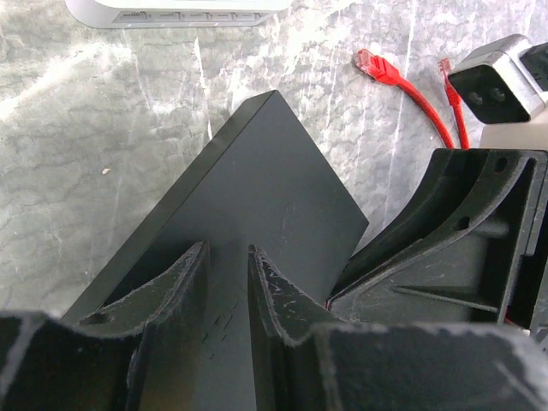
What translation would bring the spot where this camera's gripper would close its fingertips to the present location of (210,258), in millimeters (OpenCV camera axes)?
(-7, 3, 3)

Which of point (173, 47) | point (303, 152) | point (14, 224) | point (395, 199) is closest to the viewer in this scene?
point (14, 224)

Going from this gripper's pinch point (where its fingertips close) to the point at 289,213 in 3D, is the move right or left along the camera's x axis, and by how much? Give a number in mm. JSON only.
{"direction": "right", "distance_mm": 26}

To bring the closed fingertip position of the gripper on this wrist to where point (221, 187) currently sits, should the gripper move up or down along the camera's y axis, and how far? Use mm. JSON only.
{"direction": "up", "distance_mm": 26}

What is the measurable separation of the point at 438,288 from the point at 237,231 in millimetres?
111

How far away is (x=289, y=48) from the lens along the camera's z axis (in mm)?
213

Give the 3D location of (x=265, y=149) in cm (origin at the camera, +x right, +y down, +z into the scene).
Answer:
(-0.5, -2.6, 17.1)

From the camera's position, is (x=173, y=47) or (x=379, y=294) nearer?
(x=173, y=47)

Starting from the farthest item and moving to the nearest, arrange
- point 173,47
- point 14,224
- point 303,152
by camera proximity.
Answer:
point 303,152 → point 173,47 → point 14,224

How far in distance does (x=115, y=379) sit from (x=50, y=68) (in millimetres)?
130

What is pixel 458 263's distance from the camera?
0.195 m

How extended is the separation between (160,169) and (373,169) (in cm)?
15.9

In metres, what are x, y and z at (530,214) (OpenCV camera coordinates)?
(0.117, 0.004, 0.179)

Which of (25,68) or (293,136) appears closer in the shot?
(25,68)

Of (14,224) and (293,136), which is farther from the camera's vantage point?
(293,136)

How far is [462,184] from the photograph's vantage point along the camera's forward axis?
0.733 ft

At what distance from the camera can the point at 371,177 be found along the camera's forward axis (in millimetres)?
266

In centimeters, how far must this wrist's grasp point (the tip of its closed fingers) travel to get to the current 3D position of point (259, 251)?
2.1

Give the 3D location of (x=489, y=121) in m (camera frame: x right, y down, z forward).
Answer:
(0.128, -0.050, 0.231)

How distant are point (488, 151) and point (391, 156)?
77 mm

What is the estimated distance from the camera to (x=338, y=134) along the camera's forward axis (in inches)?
9.54

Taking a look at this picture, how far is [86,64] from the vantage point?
14.3 cm

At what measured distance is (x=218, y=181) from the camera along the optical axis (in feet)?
0.508

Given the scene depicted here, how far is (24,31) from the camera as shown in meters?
0.128

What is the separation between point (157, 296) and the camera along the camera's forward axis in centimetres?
8.8

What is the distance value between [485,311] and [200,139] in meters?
0.165

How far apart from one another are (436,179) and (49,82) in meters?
0.205
